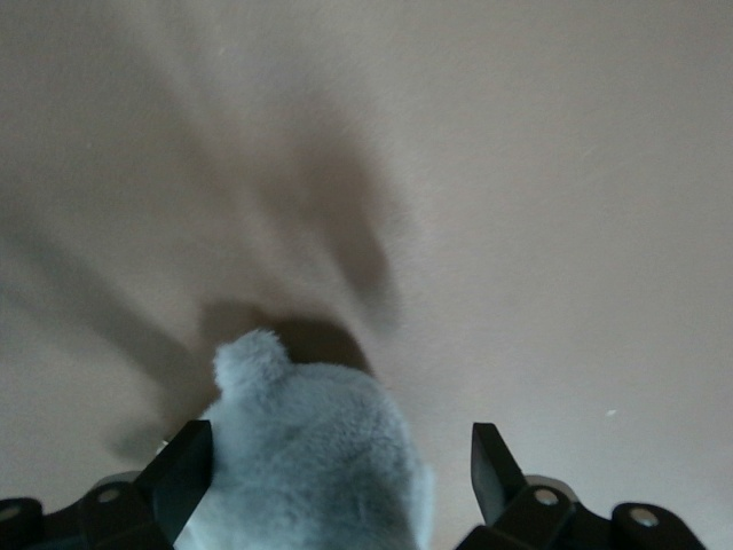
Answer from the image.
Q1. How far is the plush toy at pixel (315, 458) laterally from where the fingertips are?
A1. 0.6 centimetres to the left.

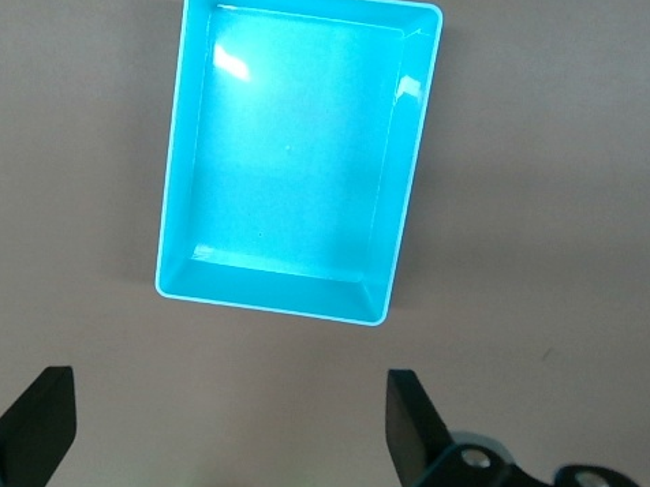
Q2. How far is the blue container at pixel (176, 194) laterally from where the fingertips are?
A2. 8.3 centimetres to the left.

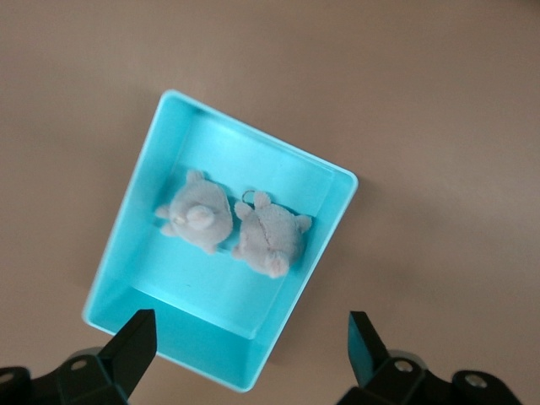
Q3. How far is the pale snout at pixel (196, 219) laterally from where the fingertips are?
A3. 8.4 centimetres to the left.

